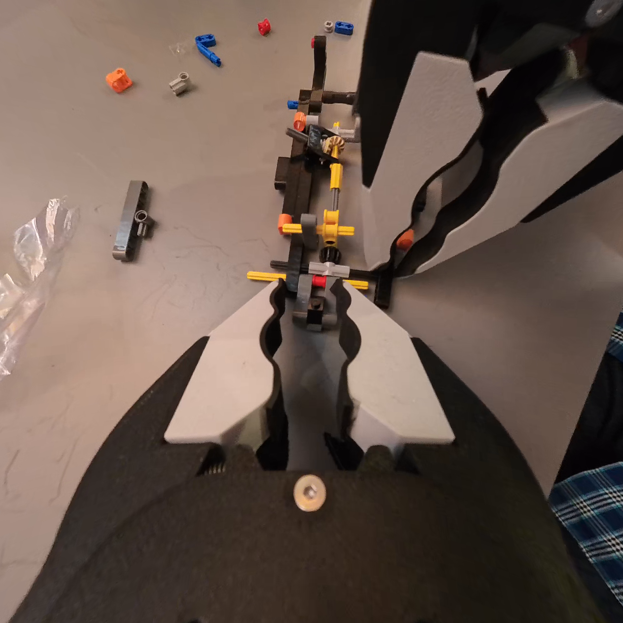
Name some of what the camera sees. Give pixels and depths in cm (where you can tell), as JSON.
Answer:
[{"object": "dark grey beam", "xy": [129, 221], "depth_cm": 16.0}, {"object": "lego assembly", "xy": [313, 189], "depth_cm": 17.9}, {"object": "grey table", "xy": [202, 303], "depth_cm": 15.5}, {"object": "orange connector", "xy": [118, 80], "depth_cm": 18.9}, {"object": "crumpled clear bag", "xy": [30, 256]}]

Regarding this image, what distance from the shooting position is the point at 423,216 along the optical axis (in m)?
0.176

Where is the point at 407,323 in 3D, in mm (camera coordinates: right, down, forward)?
(57, 7, 156)

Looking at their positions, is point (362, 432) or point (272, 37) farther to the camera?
point (272, 37)

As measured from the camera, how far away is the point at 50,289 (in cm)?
15.4

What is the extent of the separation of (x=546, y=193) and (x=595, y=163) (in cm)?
1.3

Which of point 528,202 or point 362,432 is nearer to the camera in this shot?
point 362,432

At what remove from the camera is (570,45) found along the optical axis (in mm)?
75

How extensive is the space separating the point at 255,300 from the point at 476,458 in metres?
0.091

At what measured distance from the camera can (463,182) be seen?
165 millimetres

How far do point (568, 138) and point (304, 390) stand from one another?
5.56 inches

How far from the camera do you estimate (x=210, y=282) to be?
0.159m

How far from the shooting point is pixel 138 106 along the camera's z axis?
192 mm

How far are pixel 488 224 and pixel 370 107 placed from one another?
6.6 cm

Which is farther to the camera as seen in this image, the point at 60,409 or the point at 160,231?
the point at 160,231

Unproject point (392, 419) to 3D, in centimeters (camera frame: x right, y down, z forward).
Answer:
(2.0, 2.7, 6.6)

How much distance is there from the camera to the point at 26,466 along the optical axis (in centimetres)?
13.0

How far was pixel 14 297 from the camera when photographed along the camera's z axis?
15.2cm
